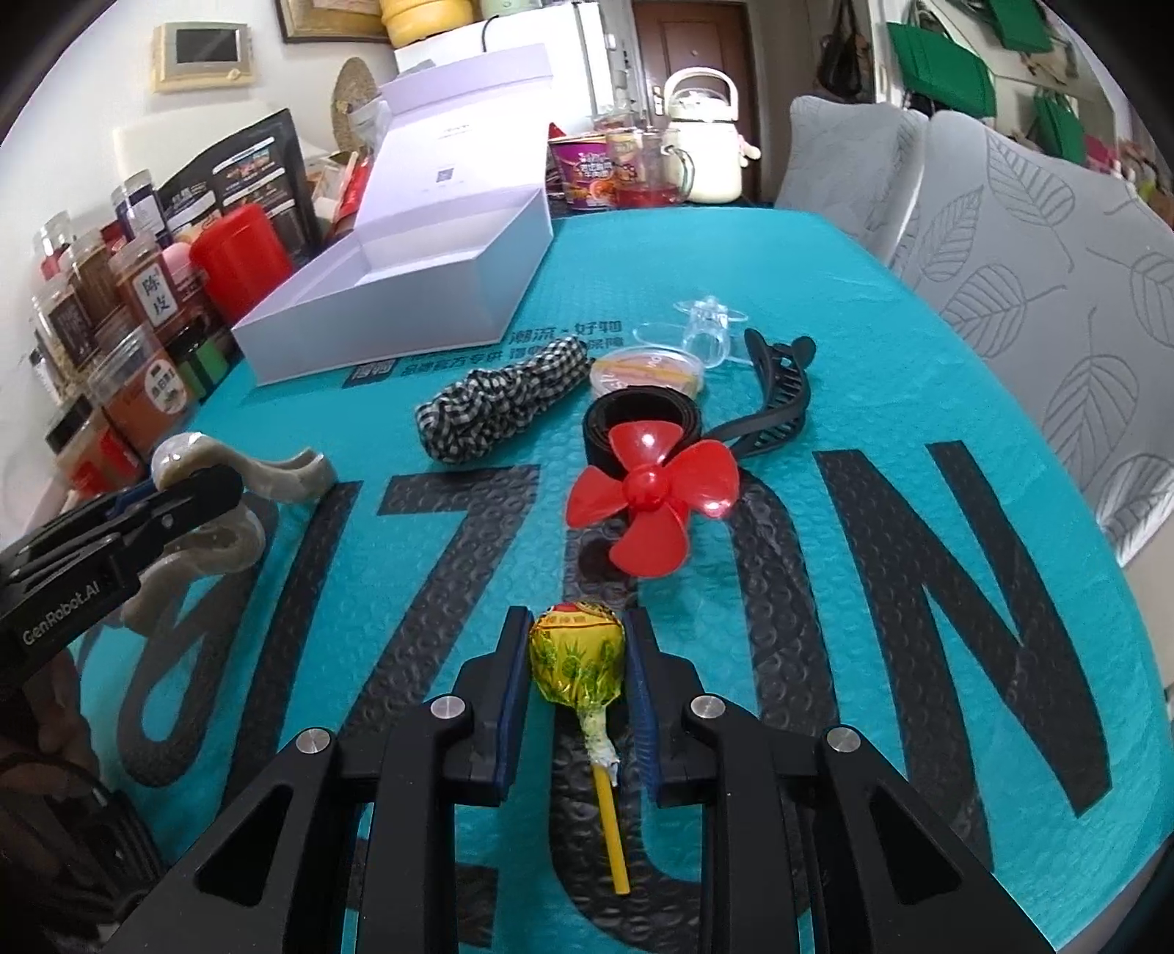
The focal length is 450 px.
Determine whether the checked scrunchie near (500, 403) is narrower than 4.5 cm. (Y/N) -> Y
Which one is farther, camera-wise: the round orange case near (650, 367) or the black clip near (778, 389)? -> the round orange case
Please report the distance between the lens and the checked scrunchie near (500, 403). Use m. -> 0.180 m
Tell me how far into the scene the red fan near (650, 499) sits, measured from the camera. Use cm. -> 13.1 cm
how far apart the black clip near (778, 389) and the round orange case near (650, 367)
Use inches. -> 2.3 in
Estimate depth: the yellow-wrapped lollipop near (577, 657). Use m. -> 0.097 m
